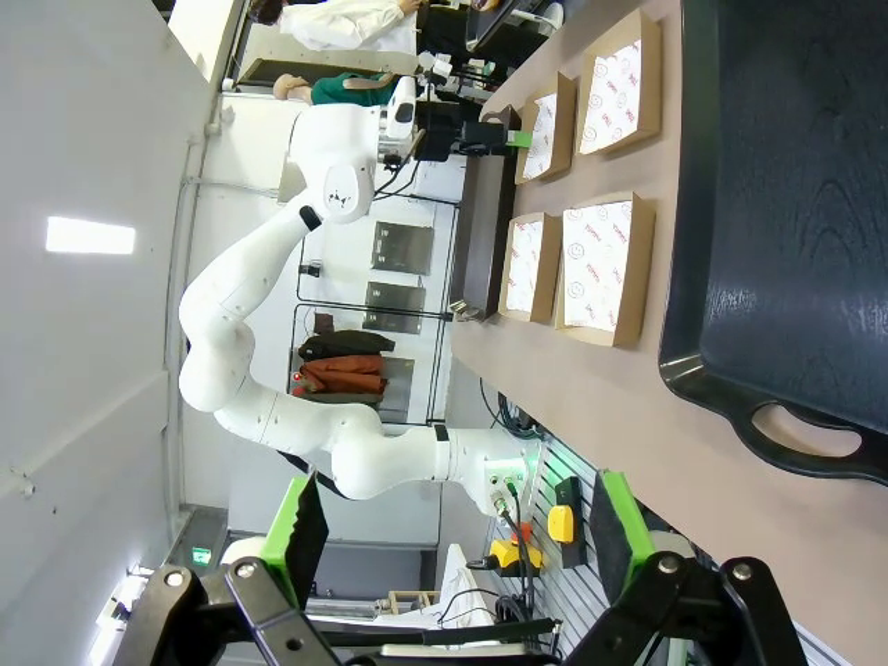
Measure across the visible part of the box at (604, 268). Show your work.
Real size ≈ 14.9 cm
Endpoints: (598, 343), (610, 196)
Apparent size = √((610 − 598)² + (343 − 196)²) = 147 px
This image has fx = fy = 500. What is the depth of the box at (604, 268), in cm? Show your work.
Distance = focal length × real size ÷ apparent size = 500 × 14.9 ÷ 147 = 50.7 cm
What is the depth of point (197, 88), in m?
3.43
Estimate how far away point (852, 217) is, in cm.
21.6
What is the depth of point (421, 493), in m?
4.74
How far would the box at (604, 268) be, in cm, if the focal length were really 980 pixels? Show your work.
Distance = focal length × real size ÷ apparent size = 980 × 14.9 ÷ 147 = 99.3 cm
